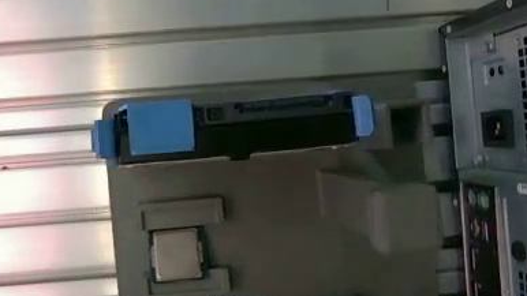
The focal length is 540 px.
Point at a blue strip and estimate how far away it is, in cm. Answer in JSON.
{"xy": [159, 123], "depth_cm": 21.8}
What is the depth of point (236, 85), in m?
0.380
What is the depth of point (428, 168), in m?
0.380
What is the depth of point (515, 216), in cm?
30.6
